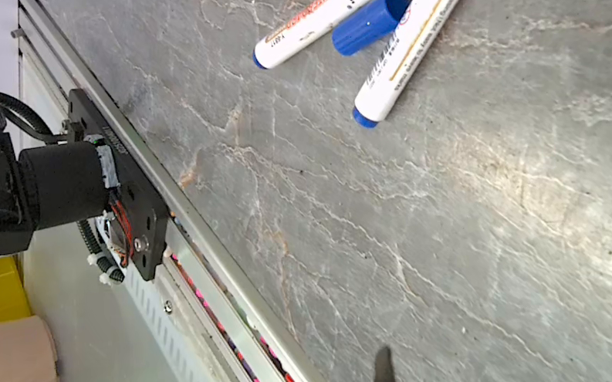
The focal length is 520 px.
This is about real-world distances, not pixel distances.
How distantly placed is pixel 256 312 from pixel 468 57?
0.21 metres

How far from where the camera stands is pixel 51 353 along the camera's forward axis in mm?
749

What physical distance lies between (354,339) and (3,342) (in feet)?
2.04

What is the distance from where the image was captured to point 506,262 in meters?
0.18

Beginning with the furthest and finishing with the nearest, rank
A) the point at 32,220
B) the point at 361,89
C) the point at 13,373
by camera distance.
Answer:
the point at 13,373 > the point at 32,220 > the point at 361,89

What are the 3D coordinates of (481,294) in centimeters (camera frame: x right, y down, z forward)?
(6.6, 3.5, 19.1)

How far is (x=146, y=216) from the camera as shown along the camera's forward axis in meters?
0.42

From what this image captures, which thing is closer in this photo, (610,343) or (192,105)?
(610,343)

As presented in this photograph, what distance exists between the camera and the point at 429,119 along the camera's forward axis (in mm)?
194

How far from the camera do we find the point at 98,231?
53.6 centimetres

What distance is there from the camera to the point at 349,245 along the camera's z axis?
0.25 meters

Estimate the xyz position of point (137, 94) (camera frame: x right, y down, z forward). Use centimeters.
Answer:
(-12.7, -7.3, 41.5)

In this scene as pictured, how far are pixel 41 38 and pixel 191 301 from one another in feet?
1.21

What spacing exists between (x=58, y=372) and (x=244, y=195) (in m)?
0.57

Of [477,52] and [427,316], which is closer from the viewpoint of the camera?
[477,52]

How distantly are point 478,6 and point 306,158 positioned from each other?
117 millimetres

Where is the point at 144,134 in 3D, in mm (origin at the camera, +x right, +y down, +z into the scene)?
(-122, -44, 418)

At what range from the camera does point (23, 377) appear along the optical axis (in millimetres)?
722

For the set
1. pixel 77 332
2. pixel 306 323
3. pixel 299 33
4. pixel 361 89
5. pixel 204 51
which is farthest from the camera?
pixel 77 332

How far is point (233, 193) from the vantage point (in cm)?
32.4

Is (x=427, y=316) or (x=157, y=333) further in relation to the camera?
(x=157, y=333)

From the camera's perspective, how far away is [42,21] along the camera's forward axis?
588mm

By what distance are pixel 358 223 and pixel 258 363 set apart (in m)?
0.14
